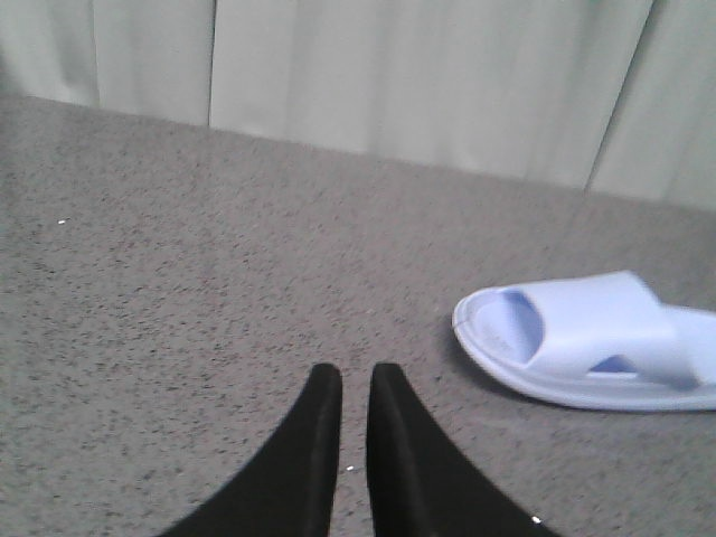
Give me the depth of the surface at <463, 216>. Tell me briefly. Estimated at 53.9 centimetres.
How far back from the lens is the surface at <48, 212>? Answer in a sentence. It's roughly 42.5 centimetres from the lens.
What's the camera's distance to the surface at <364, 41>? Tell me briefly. 56.4 centimetres or so.
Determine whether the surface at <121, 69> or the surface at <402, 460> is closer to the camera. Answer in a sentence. The surface at <402, 460> is closest.
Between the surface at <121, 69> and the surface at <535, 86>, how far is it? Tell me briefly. Around 43.2 centimetres.
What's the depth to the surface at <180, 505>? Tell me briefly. Close to 25.2 centimetres.
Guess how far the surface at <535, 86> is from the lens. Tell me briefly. 58.4 centimetres.
